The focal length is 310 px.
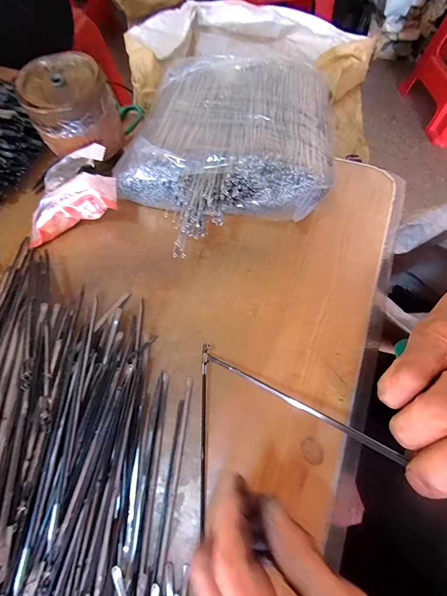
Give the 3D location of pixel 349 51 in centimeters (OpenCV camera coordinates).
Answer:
(16.1, -31.3, 38.8)

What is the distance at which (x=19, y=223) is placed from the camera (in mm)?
372

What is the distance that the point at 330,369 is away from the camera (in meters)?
0.286

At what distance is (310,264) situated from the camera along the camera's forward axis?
0.328 meters

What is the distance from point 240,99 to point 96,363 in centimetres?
31.2

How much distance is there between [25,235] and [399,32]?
6.507ft

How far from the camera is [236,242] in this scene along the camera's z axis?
34.4 cm

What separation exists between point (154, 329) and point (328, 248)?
20.7cm

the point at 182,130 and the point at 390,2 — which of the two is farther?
the point at 390,2

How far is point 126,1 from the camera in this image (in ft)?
4.106

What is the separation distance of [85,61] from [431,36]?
6.507 feet

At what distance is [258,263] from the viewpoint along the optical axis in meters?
0.332

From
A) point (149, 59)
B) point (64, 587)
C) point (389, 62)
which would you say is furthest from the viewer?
point (389, 62)

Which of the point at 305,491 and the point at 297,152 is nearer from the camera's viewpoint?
the point at 305,491

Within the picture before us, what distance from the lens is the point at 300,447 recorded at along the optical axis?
0.852 feet

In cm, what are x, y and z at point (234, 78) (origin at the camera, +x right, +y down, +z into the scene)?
(1.3, -25.4, 35.3)

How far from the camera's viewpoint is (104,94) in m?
0.313

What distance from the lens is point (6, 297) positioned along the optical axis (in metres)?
0.293

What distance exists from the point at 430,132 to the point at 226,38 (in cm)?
119.7

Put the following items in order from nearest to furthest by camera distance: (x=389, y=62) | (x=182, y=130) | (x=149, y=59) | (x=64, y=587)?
(x=64, y=587) → (x=182, y=130) → (x=149, y=59) → (x=389, y=62)

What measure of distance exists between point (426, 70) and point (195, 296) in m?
1.647

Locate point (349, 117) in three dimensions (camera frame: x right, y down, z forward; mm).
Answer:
(176, -252, 426)

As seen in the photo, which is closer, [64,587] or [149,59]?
[64,587]
